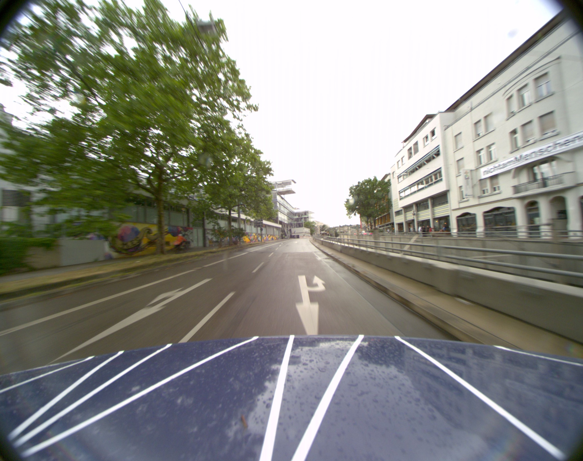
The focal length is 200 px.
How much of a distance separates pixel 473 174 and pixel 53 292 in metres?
36.0

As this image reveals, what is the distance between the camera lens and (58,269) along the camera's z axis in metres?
12.9

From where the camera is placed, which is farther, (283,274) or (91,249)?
(91,249)

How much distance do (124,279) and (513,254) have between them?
18.3m

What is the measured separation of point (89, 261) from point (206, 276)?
1264cm

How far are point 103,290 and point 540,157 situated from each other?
31.1 metres

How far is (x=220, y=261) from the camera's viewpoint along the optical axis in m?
13.6

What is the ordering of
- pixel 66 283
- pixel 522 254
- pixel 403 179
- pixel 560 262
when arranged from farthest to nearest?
pixel 403 179 → pixel 522 254 → pixel 560 262 → pixel 66 283

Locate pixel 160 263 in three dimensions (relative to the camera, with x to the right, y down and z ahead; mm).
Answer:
(-7261, 1669, 11281)

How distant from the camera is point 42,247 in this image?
12.5 metres

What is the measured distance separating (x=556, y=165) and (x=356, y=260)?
21182 millimetres

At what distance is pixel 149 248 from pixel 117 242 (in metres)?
2.86

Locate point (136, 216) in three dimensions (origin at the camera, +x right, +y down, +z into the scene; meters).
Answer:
(-14.15, -1.50, 18.58)

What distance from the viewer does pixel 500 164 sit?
69.9ft

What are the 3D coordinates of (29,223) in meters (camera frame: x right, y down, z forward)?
(-15.87, -0.54, 12.33)

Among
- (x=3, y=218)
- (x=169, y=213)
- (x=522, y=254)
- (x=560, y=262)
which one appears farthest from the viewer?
(x=169, y=213)

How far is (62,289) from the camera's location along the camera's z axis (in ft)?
22.0

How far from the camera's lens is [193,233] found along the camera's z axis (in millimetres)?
25580

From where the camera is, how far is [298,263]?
11.6 metres

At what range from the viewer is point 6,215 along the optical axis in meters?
13.0

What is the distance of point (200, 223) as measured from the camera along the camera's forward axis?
2822 centimetres

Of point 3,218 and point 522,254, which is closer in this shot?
point 522,254

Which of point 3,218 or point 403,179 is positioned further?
point 403,179
